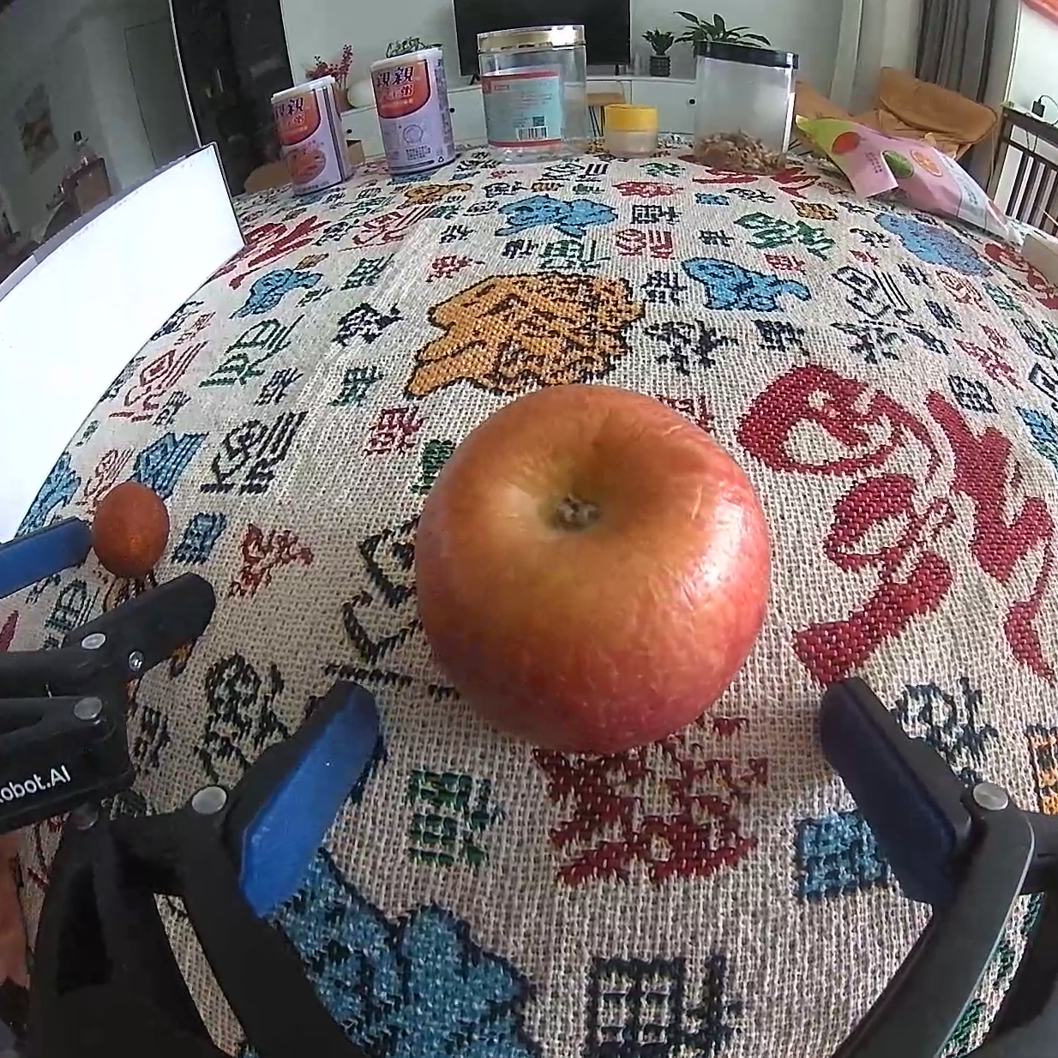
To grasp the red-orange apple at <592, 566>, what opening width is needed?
6.0 centimetres or so.
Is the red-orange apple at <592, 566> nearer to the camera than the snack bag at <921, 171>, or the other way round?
The red-orange apple, I think.
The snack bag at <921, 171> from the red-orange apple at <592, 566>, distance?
That's roughly 46.0 centimetres.
